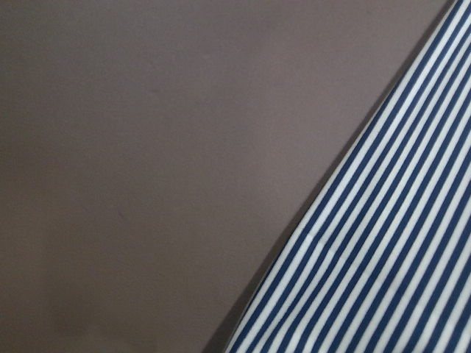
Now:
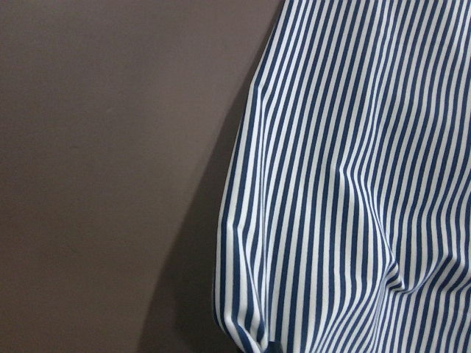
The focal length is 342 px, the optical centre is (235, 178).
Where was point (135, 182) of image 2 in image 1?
[217, 151]
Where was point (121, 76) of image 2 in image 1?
[231, 18]
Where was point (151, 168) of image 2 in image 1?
[242, 139]
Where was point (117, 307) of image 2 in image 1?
[156, 302]
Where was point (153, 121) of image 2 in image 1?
[257, 82]
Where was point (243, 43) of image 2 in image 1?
[394, 12]
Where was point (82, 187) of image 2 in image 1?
[153, 141]
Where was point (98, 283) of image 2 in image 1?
[142, 265]
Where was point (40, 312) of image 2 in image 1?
[63, 281]
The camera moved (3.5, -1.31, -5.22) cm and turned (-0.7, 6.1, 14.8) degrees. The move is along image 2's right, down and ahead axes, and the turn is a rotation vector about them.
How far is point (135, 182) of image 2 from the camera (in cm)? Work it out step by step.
Match in image 1: (217, 151)
Lens distortion: small
With the camera's turn undone = (217, 151) rotated by (0.7, -6.1, -14.8) degrees = (174, 157)
Disparity in x = 174 - 135 = 39 px
Pixels from centre = 174 - 235 = -61 px
Depth = (focal length · move right - pixels from centre · move ahead) / disparity = (342 · 3.5 - (-61) · (-5.22)) / 39 = (1197 - 318.42) / 39 = 878.58 / 39 = 22.5 cm
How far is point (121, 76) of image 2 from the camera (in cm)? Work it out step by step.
Match in image 1: (231, 18)
Lens distortion: small
With the camera's turn undone = (231, 18) rotated by (0.7, -6.1, -14.8) degrees = (152, 22)
Disparity in y = 22 - 76 = -54 px
Pixels from centre = 22 - 178 = -156 px
Depth = (focal length · move down - pixels from centre · move ahead) / disparity = (342 · (-1.31) - (-156) · (-5.22)) / (-54) = (-448.02 - 814.32) / (-54) = -1262.34 / (-54) = 23.4 cm
